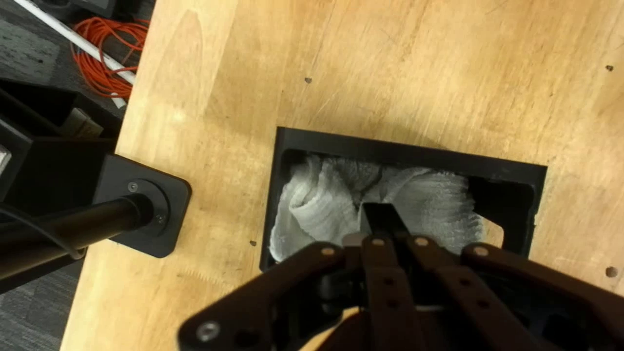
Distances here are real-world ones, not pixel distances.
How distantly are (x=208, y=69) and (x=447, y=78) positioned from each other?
8.06 inches

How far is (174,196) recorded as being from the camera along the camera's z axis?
322mm

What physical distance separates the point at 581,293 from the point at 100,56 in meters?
1.369

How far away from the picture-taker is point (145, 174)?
0.322m

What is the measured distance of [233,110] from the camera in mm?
317

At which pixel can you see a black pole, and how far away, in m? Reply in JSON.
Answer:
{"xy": [104, 215], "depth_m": 0.262}

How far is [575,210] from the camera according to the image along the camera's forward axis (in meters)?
0.299

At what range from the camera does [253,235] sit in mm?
326

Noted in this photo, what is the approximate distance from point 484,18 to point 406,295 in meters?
0.280

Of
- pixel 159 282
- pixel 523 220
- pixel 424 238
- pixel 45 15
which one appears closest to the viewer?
pixel 424 238

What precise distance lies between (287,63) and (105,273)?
0.861 ft

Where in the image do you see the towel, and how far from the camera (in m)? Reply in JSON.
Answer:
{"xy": [321, 210], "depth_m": 0.204}

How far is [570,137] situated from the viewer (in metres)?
0.294

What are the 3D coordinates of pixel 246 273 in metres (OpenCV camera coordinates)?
(-0.062, 0.089, 0.331)

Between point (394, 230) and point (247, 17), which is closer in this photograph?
point (394, 230)

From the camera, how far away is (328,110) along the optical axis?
12.18 inches

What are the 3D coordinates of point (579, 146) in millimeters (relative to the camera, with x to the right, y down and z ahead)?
(218, -26, 294)

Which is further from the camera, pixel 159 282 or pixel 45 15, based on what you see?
pixel 45 15

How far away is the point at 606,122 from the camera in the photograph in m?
0.290
